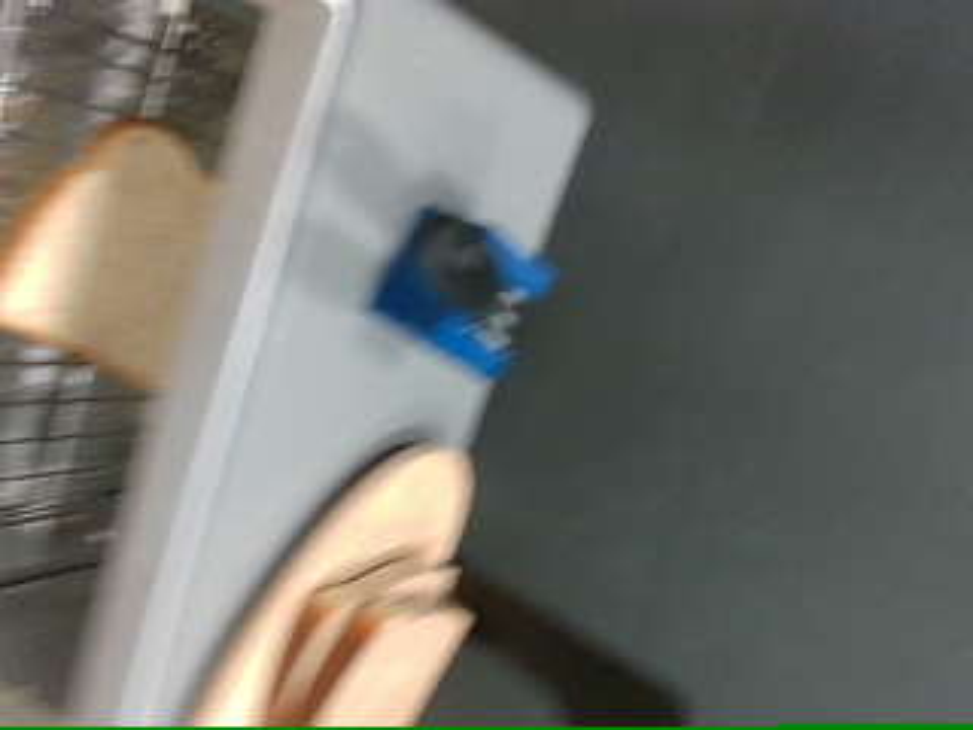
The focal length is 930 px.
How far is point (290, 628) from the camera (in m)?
0.366
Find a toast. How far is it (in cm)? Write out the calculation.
Position in the image: (107, 244)
Edges: (67, 351), (162, 127)
Apparent span = √((162 − 67)² + (351 − 127)²) = 243 px
Real span ≈ 9.7 cm
Distance from the camera = focal length × real span / apparent span = 930 × 9.7 / 243 = 37.1 cm
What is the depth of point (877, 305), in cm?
53.3
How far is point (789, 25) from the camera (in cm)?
55.9
